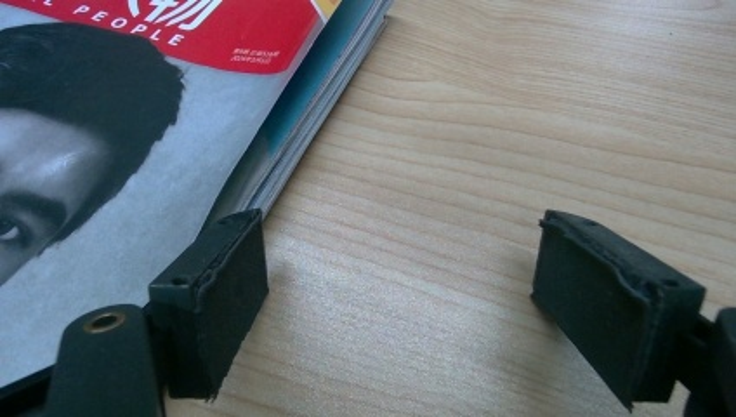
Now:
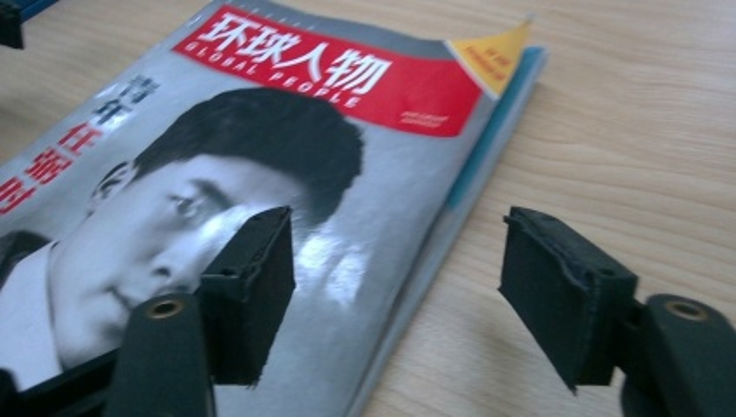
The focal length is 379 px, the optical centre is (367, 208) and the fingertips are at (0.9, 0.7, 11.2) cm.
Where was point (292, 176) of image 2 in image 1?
[89, 130]
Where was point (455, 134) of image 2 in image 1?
[283, 69]
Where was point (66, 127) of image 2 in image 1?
out of view
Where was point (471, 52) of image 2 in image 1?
out of view
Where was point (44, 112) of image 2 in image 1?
out of view
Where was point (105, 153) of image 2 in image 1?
out of view
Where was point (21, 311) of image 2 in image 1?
out of view
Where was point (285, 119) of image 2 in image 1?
[88, 61]
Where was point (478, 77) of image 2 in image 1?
[314, 3]
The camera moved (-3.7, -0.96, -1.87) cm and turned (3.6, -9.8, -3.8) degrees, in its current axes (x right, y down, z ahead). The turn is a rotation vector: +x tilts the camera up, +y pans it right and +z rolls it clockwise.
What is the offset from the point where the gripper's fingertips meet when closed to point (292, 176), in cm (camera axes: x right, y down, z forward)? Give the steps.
In image 1: (89, 130)
Lens distortion: small
With the camera's turn undone = (89, 130) rotated by (-3.6, 9.8, 3.8) degrees = (185, 147)
Parallax in x = 185 - 292 = -107 px
Pixels from centre = 185 - 367 = -182 px
Depth = (focal length * move right - pixels from centre * move ahead) / parallax = (379 * (-3.7) - (-182) * (-1.87)) / (-107) = (-1402.3 - 340.34) / (-107) = -1742.64 / (-107) = 16.3 cm
Right of the camera = (x - centre x) * depth / focal length = (292 - 367) * 16.3 / 379 = -3.2 cm
Down from the camera = (y - centre y) * depth / focal length = (176 - 208) * 16.3 / 379 = -1.4 cm
From the fingertips = (right, down, depth) - fingertips = (-3.2, -1.4, 16.3) - (0.9, 0.7, 11.2) = (-4.1, -2.1, 5.1) cm
If I closed now, would that point be between the fingertips? no
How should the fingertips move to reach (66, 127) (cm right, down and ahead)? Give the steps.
In image 1: out of view, so can't triangulate
Estimated depth: about 20.0 cm
Right of the camera: about -16.1 cm
Down from the camera: about -4.3 cm
From the fingertips = (right, down, depth) - fingertips = (-16.1, -4.3, 20.0) - (0.9, 0.7, 11.2) = (-17.0, -5.0, 8.8) cm
If I closed now, would that point be between the fingertips? no
